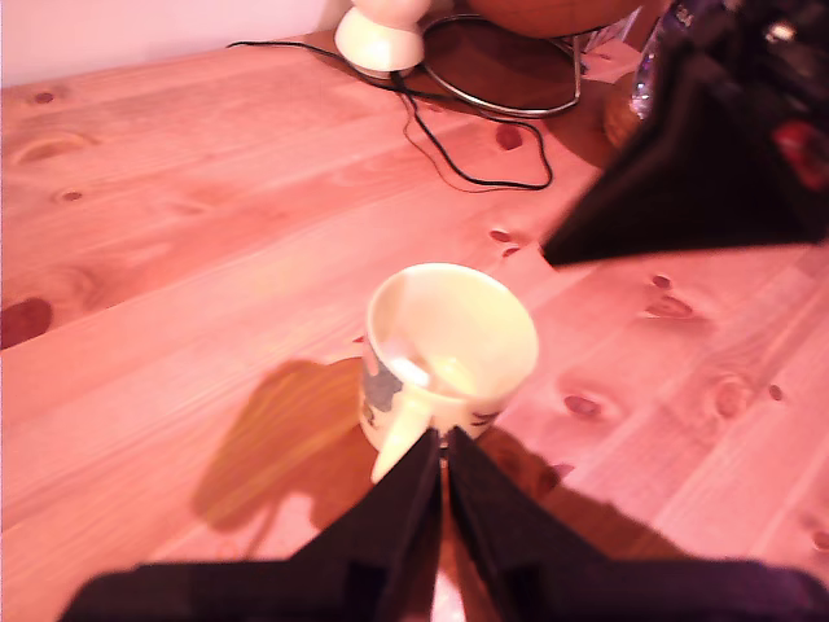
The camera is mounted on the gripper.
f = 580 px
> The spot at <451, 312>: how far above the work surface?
It's 56 millimeters up.
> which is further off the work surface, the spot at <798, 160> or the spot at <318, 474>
The spot at <798, 160> is higher.
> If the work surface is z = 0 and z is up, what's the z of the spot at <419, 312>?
It's 54 millimeters up.
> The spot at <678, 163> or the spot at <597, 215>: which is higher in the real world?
It's the spot at <678, 163>.
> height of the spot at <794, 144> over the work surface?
Its height is 224 millimeters.
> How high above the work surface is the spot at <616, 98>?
Its height is 26 millimeters.
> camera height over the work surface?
The camera is at 289 millimeters.
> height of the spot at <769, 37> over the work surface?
Its height is 235 millimeters.
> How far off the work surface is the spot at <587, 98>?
It's 0 millimeters up.
